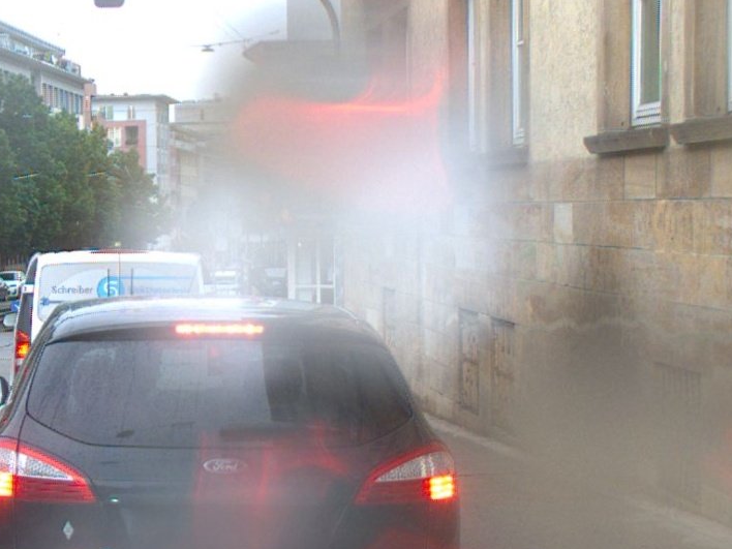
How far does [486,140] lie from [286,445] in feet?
35.9

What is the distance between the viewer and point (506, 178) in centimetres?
1519

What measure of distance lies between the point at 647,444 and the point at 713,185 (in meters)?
2.04

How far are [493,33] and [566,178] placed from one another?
2.68 meters

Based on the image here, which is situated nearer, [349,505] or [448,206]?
[349,505]

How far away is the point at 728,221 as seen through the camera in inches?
396

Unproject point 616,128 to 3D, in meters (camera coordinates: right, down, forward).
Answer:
(1.76, -0.98, 12.19)

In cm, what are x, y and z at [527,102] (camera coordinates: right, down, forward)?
(145, -148, 1551)

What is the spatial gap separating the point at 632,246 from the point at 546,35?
2724 mm

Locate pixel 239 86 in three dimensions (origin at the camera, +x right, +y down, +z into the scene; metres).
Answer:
(-1.87, -2.66, 24.68)

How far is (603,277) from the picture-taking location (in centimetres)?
1243

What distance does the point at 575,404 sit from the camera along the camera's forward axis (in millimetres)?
13174

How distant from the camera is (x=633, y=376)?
11.8 metres

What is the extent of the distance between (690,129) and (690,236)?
2.22 ft

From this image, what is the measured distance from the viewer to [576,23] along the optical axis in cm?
1292

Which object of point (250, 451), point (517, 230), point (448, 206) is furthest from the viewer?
point (448, 206)

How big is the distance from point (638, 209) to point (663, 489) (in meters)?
1.79

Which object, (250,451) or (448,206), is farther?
(448,206)

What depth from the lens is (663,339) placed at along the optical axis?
1119 centimetres

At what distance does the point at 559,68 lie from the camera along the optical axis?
13.5m

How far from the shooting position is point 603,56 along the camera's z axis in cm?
1230

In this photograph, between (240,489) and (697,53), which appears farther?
(697,53)

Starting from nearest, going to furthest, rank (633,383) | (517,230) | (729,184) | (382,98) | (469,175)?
(729,184), (633,383), (517,230), (469,175), (382,98)
